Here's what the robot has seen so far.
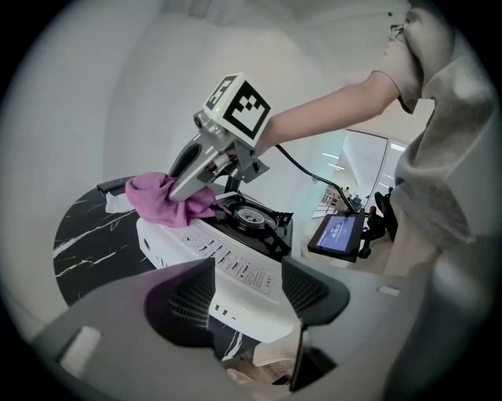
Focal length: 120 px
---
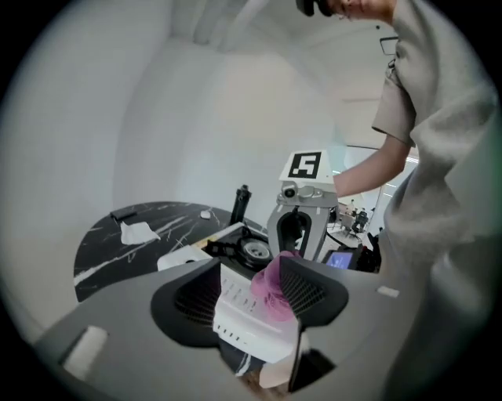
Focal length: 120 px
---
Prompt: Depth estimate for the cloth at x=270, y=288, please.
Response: 9.9 cm

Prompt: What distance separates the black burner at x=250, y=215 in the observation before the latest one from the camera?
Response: 30.7 cm

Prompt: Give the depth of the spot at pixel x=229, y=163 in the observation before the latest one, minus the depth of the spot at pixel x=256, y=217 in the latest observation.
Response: -122.3 cm

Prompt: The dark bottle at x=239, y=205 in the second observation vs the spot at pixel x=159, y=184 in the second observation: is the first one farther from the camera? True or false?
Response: False

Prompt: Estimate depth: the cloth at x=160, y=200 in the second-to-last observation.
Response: 14.3 cm

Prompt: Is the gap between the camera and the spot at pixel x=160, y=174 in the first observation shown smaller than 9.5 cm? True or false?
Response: False

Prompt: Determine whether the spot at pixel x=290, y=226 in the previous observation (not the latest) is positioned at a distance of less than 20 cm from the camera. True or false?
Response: False

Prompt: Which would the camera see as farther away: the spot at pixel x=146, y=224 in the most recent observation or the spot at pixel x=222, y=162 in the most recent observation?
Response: The spot at pixel x=222, y=162 in the most recent observation

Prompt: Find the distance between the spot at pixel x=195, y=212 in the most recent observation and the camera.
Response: 62.8 cm

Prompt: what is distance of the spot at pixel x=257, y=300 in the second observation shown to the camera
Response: 16.0 cm

